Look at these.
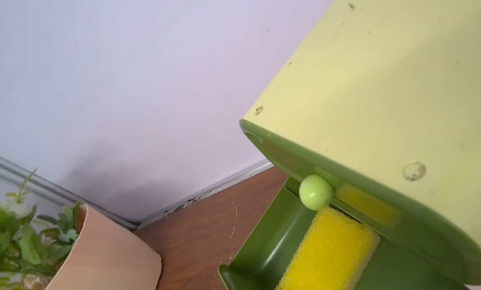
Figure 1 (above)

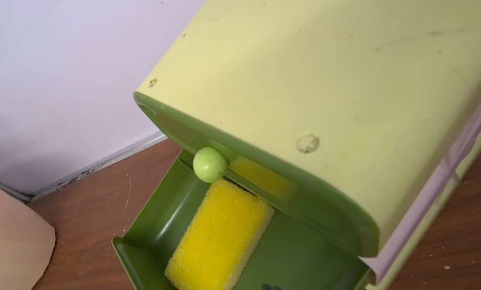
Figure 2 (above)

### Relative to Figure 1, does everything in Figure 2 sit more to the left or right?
Left

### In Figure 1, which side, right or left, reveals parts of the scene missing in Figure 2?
Left

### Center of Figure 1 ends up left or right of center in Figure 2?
Left

